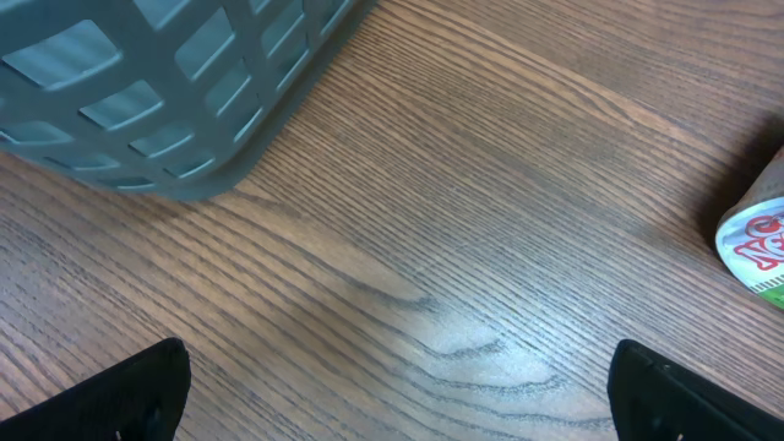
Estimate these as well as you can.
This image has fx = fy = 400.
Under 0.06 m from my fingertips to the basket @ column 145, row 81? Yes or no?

No

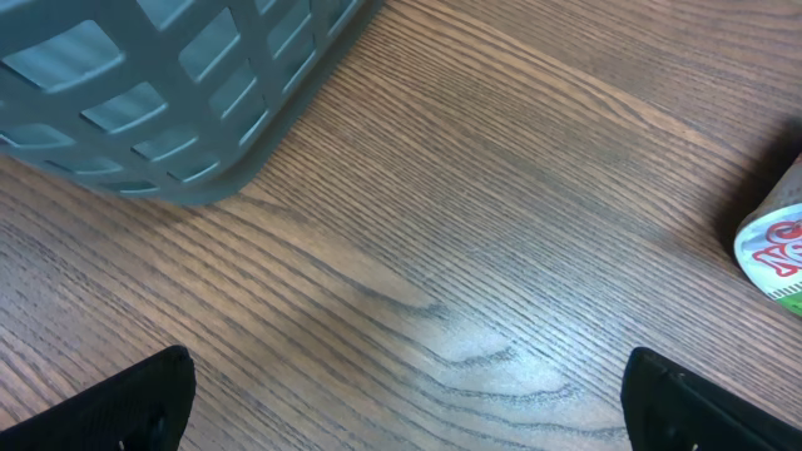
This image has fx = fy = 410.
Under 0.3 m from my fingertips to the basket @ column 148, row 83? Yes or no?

Yes

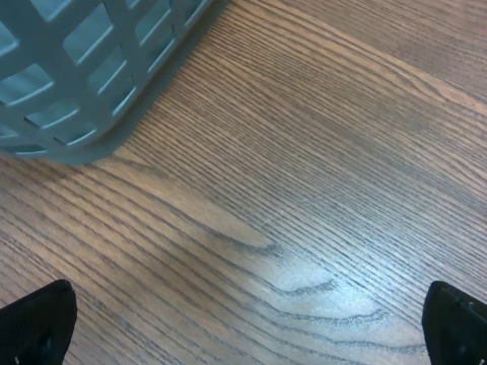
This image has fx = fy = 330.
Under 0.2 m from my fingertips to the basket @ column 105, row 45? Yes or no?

Yes

